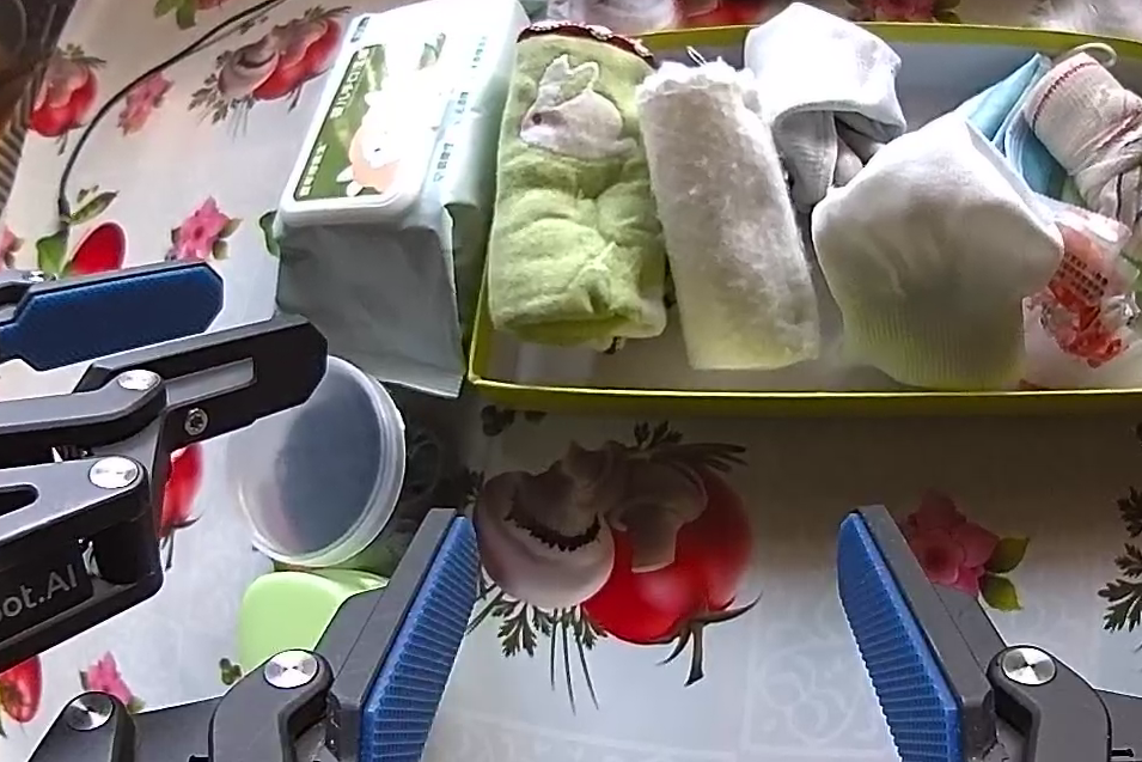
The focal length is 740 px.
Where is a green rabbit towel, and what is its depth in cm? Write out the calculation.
Position in the image: (578, 201)
Edges: (495, 180), (652, 194)
Span in the image = √((652 − 495)² + (194 − 180)²) = 158 px
Actual span ≈ 5.4 cm
Depth = focal length × actual span / span in the image = 740 × 5.4 / 158 = 25.3 cm
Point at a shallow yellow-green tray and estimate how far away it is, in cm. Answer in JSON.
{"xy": [835, 401], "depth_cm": 22.4}
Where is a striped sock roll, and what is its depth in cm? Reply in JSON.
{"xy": [1122, 153], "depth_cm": 21.3}
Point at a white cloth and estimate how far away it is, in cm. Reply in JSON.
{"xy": [942, 261], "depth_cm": 20.5}
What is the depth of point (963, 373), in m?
0.22
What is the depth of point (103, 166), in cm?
40.3
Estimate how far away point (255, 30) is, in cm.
41.5
